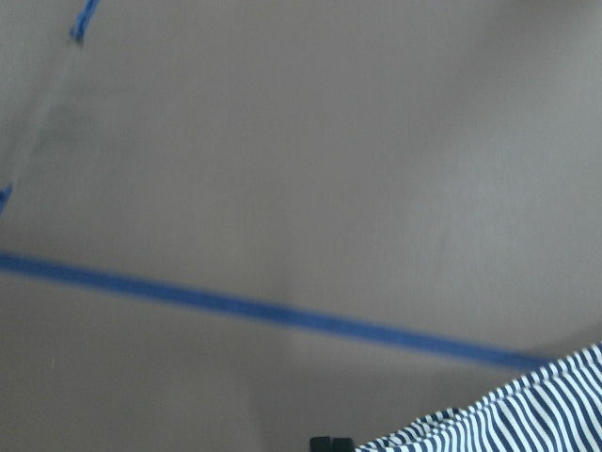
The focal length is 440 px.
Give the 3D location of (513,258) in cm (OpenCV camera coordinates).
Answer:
(12.6, 1.8, 26.0)

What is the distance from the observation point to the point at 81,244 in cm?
24.2

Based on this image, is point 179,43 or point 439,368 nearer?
point 439,368

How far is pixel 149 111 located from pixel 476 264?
0.725 feet

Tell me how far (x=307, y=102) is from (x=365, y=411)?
0.191 meters

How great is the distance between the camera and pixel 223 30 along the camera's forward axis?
30.5cm

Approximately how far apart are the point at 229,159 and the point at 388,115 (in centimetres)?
10.9

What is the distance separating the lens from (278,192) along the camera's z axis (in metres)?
0.264

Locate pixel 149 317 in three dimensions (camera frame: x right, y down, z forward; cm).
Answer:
(-8.0, 4.7, 23.1)

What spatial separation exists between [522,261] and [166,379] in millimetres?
211

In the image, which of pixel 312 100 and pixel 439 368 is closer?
pixel 439 368

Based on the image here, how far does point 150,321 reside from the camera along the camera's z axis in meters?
0.230

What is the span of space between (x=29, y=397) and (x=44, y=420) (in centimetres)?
1.4

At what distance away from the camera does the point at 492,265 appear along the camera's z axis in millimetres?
258

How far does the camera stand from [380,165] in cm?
27.6

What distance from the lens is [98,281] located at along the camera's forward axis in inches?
9.26

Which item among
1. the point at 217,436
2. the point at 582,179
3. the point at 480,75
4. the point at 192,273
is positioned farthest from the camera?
the point at 480,75

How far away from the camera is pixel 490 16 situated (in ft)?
1.102

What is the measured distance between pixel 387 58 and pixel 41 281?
0.852ft

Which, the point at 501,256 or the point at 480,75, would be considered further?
the point at 480,75

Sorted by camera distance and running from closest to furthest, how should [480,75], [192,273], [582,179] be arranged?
[192,273], [582,179], [480,75]

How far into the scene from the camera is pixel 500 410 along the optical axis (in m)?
0.216

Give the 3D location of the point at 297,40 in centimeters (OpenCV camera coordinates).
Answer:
(-0.3, -13.2, 30.8)
